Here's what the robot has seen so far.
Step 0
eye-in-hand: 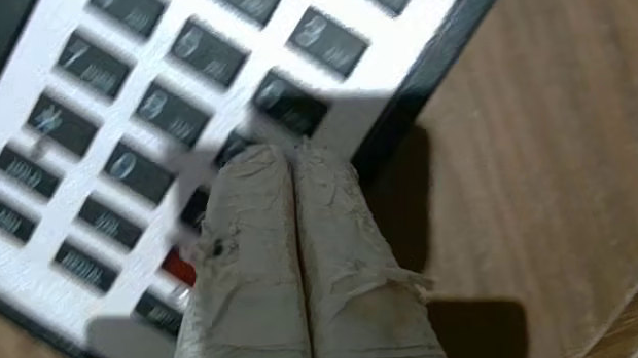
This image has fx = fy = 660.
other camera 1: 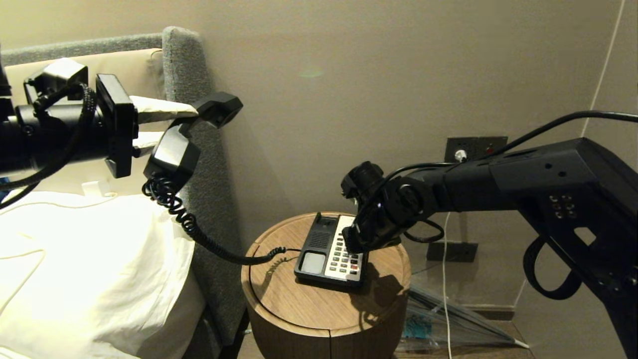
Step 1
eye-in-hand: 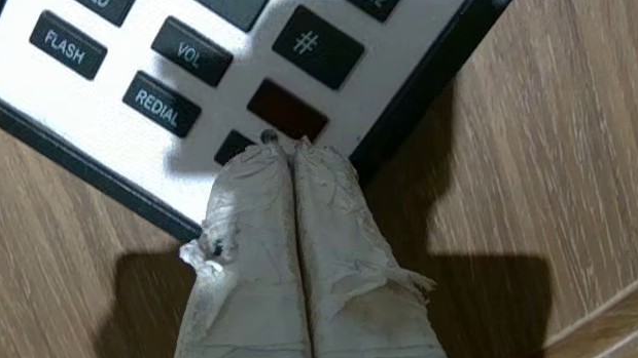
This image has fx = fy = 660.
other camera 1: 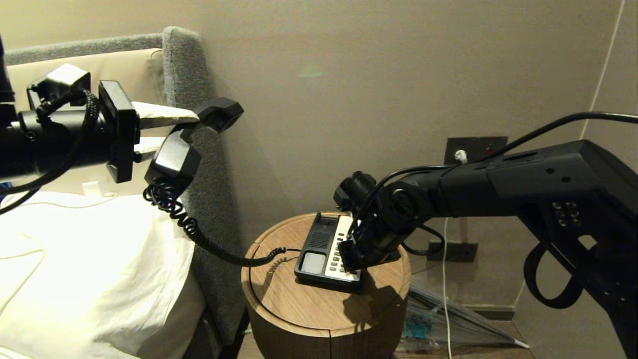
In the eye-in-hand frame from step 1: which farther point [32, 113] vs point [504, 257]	Point [504, 257]
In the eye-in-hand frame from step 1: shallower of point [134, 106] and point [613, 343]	Point [134, 106]
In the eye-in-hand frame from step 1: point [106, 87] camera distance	5 inches
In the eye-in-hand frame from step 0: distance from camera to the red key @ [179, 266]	6 inches
